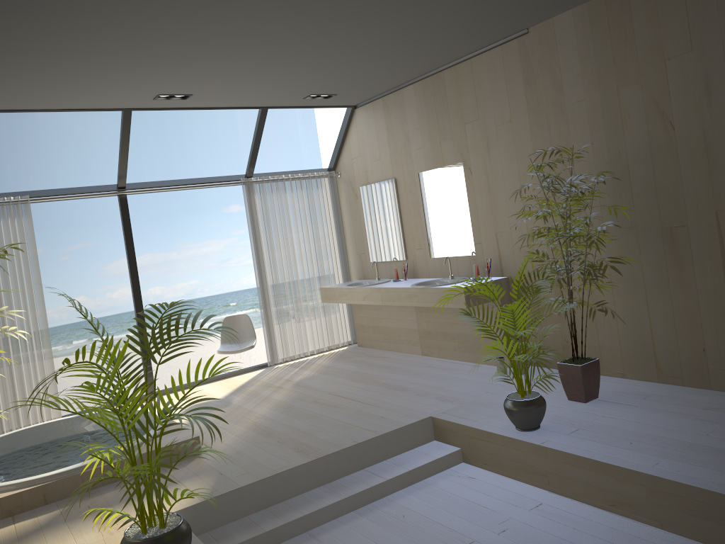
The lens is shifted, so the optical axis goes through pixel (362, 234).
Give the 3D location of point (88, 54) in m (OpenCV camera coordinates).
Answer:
(-1.79, -1.18, 4.09)

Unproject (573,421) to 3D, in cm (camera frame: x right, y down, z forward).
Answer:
(132, 116, 390)

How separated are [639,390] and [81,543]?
140 inches

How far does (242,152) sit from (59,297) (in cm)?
588

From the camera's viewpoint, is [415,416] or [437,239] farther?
[437,239]

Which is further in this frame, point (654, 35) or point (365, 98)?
point (365, 98)

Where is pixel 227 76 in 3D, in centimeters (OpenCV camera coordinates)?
(-110, -128, 511)

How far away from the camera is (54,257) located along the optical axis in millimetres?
15176

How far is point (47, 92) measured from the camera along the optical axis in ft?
15.8

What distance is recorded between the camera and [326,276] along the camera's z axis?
7358 mm

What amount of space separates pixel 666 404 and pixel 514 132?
2.38 m

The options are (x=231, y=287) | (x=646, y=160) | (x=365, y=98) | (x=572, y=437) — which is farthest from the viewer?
(x=231, y=287)

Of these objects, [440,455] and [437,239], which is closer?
[440,455]

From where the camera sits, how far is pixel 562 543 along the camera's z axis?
3.02 m

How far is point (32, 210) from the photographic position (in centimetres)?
1498

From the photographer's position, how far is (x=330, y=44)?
15.2 feet

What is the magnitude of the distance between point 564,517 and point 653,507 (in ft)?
1.48

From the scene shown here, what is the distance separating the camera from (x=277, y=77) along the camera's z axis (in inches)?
211

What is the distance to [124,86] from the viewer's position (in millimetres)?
4969

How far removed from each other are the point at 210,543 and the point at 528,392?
2.04 meters

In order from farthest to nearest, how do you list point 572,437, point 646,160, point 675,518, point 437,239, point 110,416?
1. point 437,239
2. point 646,160
3. point 572,437
4. point 675,518
5. point 110,416

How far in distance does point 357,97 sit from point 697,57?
11.4 ft

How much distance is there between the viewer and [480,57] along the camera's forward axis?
5.42m
